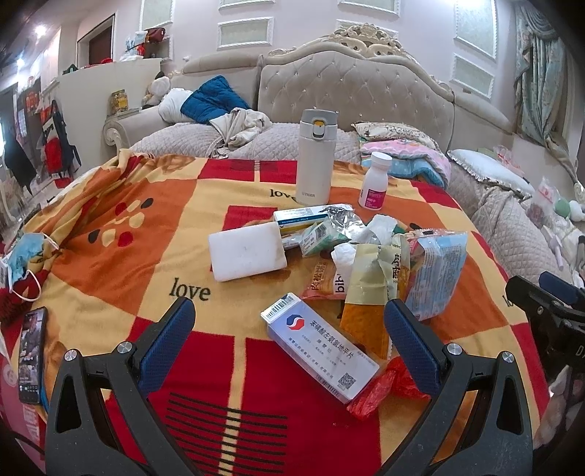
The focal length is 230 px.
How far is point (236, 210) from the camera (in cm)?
38.4
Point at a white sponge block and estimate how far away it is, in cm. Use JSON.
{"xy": [246, 250], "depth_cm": 25.6}
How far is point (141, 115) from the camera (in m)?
1.22
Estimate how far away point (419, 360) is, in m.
0.07
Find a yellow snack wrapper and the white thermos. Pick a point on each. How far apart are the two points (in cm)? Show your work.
Yellow snack wrapper: at (369, 289), depth ~ 16.0 cm
White thermos: at (314, 157), depth ~ 35.1 cm
Gap across the image ~ 17.1 cm
Depth gap = 35.1 - 16.0 = 19.1 cm
Distance = sqrt(gap across the image**2 + depth gap**2) = sqrt(17.1**2 + 19.1**2) = 25.6 cm
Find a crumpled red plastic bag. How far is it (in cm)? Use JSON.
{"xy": [379, 391], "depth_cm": 15.3}
